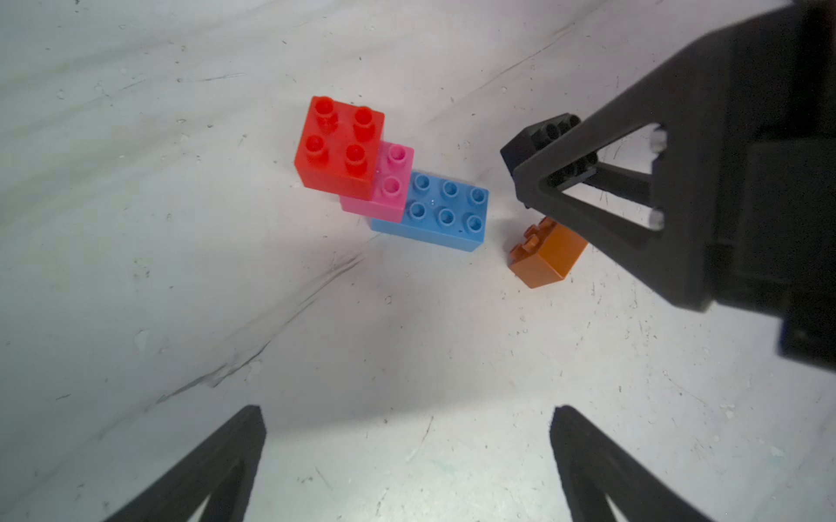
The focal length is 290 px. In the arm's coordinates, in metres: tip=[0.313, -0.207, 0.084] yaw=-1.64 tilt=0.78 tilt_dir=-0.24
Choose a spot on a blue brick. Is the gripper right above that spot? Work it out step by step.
Blue brick: pixel (445, 211)
Spot straight below the gripper: (391, 396)
Gap right in the image ≈ 0.025 m
Gap up in the image ≈ 0.089 m
Image right, in the arm's axes = (cos(yaw), sin(yaw)) = (cos(-1.64), sin(-1.64)) = (-0.069, -0.998)
Image up, in the arm's axes = (-sin(yaw), cos(yaw)) = (0.998, -0.069)
Move = gap right * image right + gap up * image up = 0.025 * (-0.069, -0.998) + 0.089 * (0.998, -0.069) = (0.087, -0.031) m
Target = tip + move = (0.313, -0.207) + (0.087, -0.031) = (0.400, -0.238) m
Length of the move = sqrt(0.087^2 + (-0.031)^2) = 0.092 m
Lined up (within 0.02 m)? 0.092 >= 0.02, so no
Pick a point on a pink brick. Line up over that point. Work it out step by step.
Pink brick: pixel (384, 207)
Spot straight below the gripper: (391, 396)
Gap right in the image ≈ -0.009 m
Gap up in the image ≈ 0.082 m
Image right, in the arm's axes = (cos(yaw), sin(yaw)) = (cos(-1.64), sin(-1.64)) = (-0.069, -0.998)
Image up, in the arm's axes = (-sin(yaw), cos(yaw)) = (0.998, -0.069)
Move = gap right * image right + gap up * image up = -0.009 * (-0.069, -0.998) + 0.082 * (0.998, -0.069) = (0.082, 0.003) m
Target = tip + move = (0.313, -0.207) + (0.082, 0.003) = (0.395, -0.204) m
Length of the move = sqrt(0.082^2 + 0.003^2) = 0.082 m
Already lined up (within 0.02 m)? 0.082 >= 0.02, so no
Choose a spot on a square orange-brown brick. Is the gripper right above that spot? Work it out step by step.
Square orange-brown brick: pixel (544, 258)
Spot straight below the gripper: (391, 396)
Gap right in the image ≈ 0.076 m
Gap up in the image ≈ 0.064 m
Image right, in the arm's axes = (cos(yaw), sin(yaw)) = (cos(-1.64), sin(-1.64)) = (-0.069, -0.998)
Image up, in the arm's axes = (-sin(yaw), cos(yaw)) = (0.998, -0.069)
Move = gap right * image right + gap up * image up = 0.076 * (-0.069, -0.998) + 0.064 * (0.998, -0.069) = (0.059, -0.080) m
Target = tip + move = (0.313, -0.207) + (0.059, -0.080) = (0.372, -0.287) m
Length of the move = sqrt(0.059^2 + (-0.080)^2) = 0.099 m
Lined up (within 0.02 m)? 0.099 >= 0.02, so no
